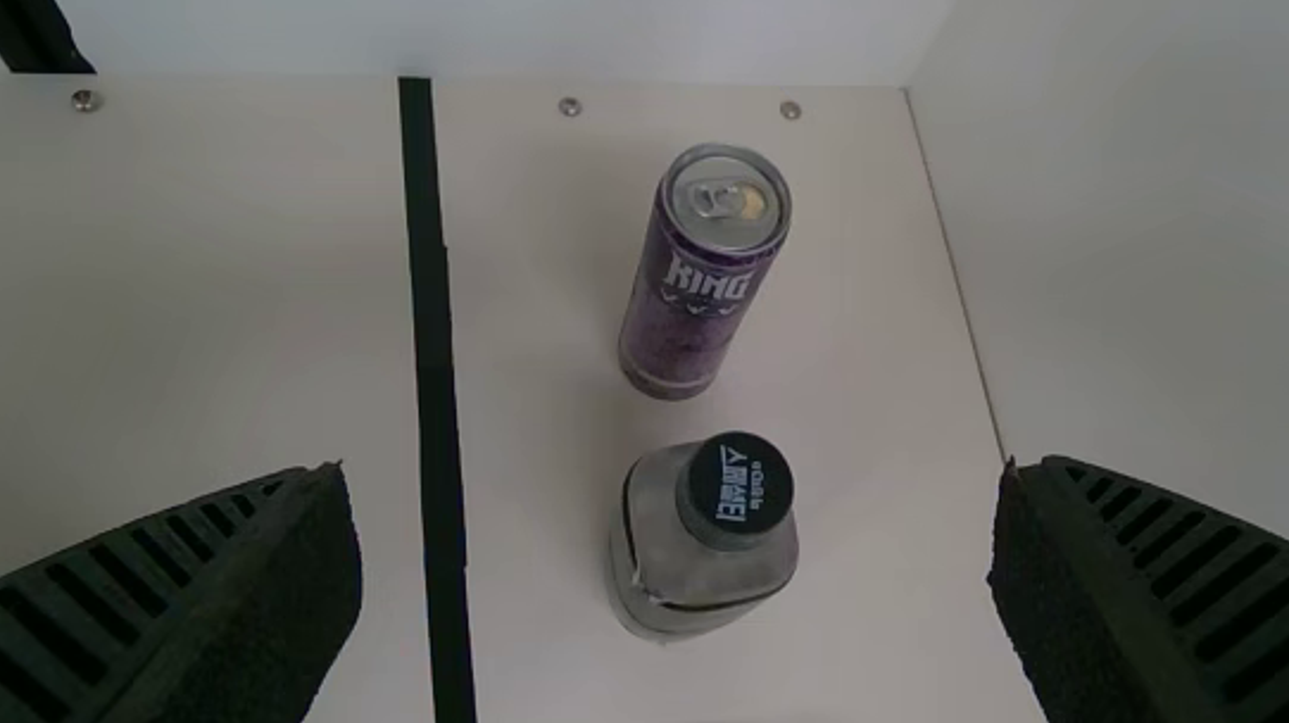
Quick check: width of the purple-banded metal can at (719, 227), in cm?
approx. 5.3cm
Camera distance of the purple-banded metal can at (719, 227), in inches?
approx. 14.9in
